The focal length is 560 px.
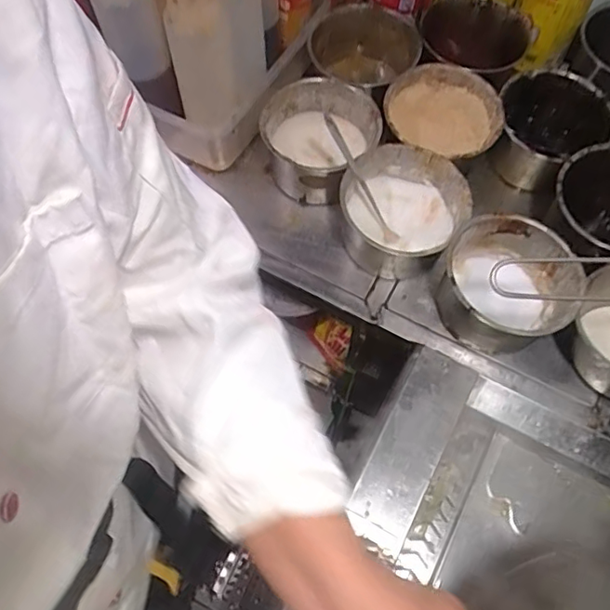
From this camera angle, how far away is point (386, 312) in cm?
70.4

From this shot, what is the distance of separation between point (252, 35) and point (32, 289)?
56.1 centimetres

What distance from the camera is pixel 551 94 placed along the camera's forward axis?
0.774m

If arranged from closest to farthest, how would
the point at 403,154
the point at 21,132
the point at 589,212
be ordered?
1. the point at 21,132
2. the point at 403,154
3. the point at 589,212

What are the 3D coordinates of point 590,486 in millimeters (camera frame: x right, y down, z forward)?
(324, 207, 638)

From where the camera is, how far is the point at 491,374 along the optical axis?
670mm

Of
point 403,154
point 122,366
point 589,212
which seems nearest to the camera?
point 122,366

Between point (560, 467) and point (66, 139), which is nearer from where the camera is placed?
point (66, 139)

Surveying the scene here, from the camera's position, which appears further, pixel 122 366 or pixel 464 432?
pixel 464 432

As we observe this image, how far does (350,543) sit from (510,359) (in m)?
0.418

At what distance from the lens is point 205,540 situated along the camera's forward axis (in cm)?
131.6

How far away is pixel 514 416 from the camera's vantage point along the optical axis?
2.115 feet

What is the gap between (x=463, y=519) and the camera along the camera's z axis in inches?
24.77

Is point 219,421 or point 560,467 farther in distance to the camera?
point 560,467

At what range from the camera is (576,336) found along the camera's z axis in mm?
605

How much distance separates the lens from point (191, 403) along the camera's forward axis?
1.129 feet

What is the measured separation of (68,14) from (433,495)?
1.925 feet

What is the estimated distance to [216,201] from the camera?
1.284 ft

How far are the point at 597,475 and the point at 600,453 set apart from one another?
29 millimetres

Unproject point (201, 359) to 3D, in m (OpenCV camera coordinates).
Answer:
(-0.063, 0.033, 0.339)

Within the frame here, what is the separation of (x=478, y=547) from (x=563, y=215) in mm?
385

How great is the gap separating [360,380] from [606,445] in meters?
0.352

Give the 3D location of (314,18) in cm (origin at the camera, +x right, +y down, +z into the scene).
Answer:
(1.4, -40.1, 78.4)
